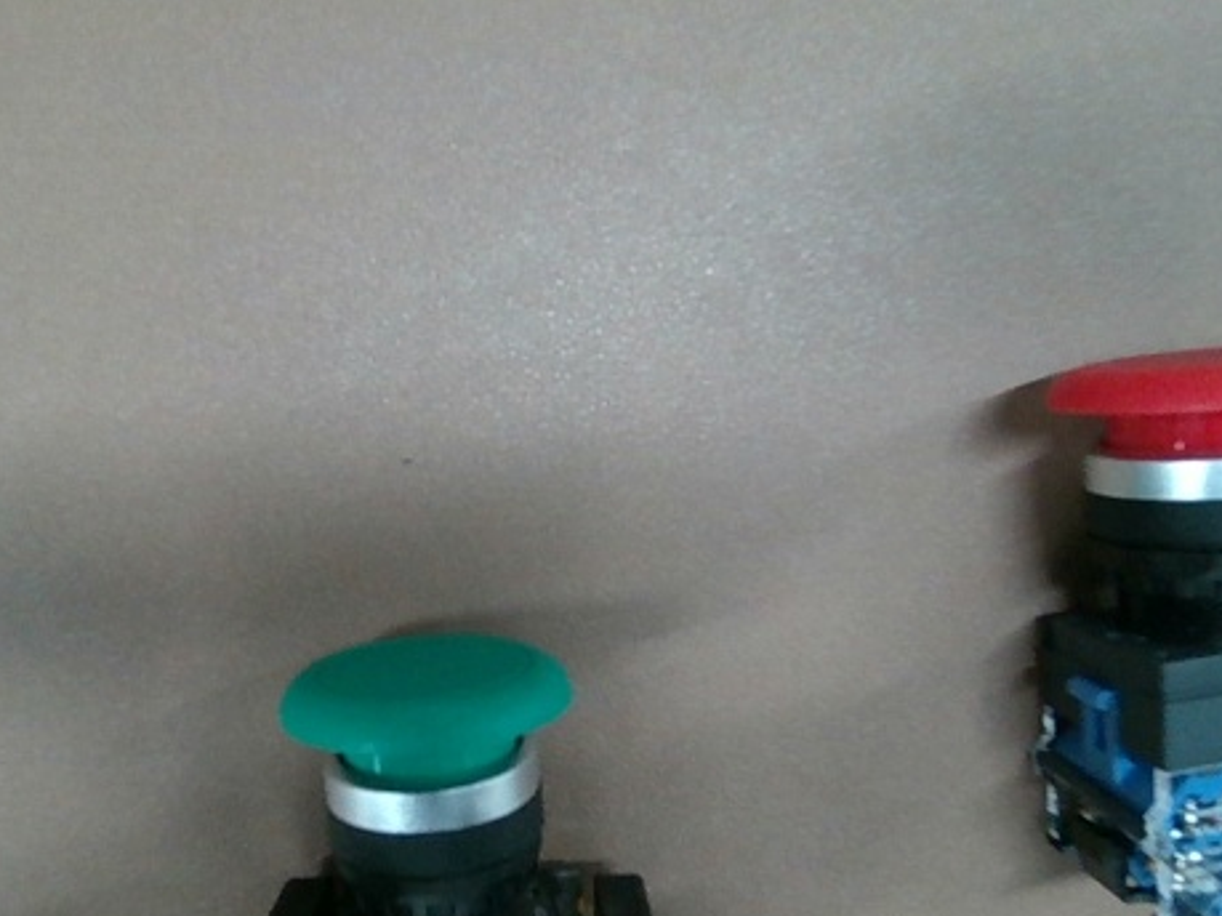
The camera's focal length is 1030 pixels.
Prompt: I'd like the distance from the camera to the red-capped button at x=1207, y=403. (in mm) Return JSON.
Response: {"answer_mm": 127}

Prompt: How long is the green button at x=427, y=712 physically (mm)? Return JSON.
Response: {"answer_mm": 35}

